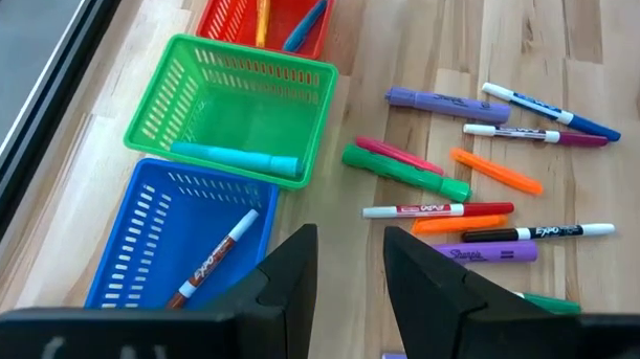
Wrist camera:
Relative to the camera, the surface at (301, 32) is deeper than the blue basket located at (146, 228) by 0.085 meters.
Measured from the camera, the surface at (468, 326) is 0.056 meters away.
In this image, the depth of the surface at (172, 57) is roughly 0.306 meters.
The surface at (568, 125) is farther from the camera than the surface at (566, 292) by 0.050 meters.
The direct distance between the blue basket located at (146, 228) and the surface at (552, 200) works out to 0.365 meters.
